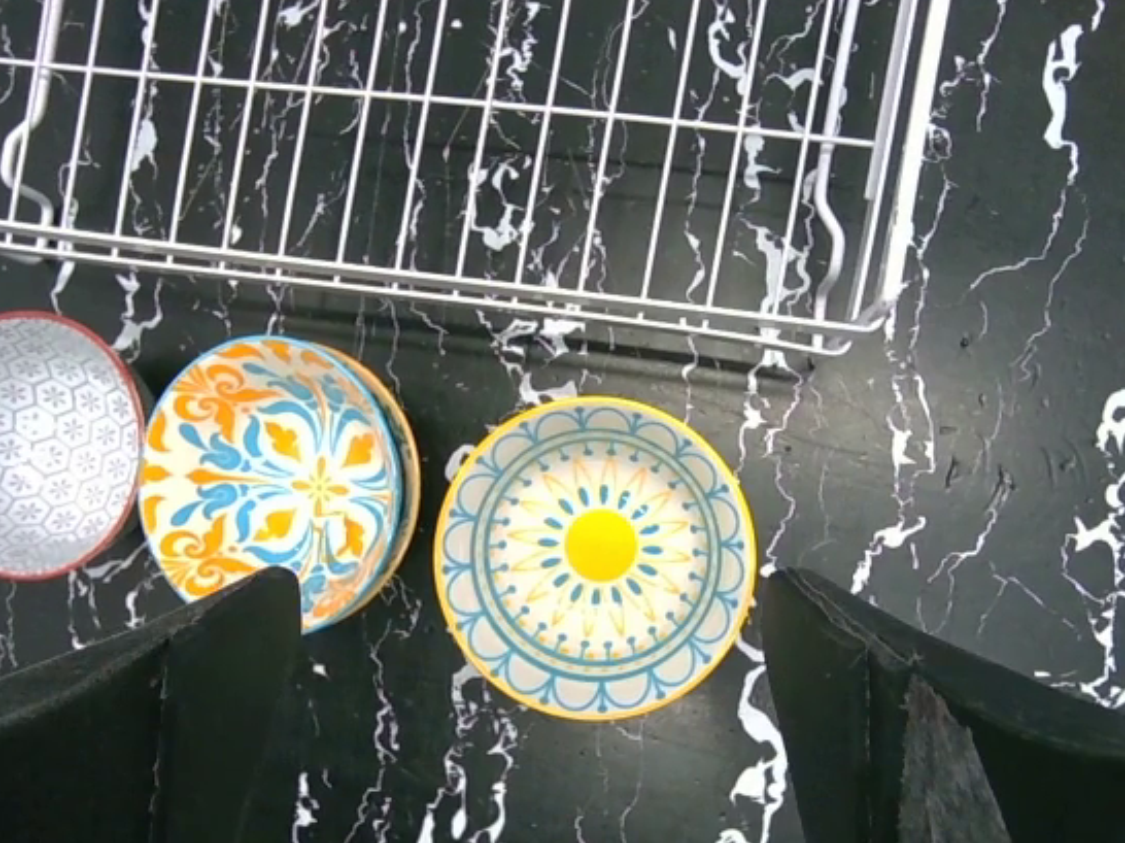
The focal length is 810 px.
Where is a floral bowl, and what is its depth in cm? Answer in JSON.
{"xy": [277, 485], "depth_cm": 37.2}
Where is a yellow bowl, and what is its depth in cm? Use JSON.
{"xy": [598, 557], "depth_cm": 35.0}
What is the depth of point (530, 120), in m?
0.38
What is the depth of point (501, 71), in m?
0.38
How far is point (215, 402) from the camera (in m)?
0.35
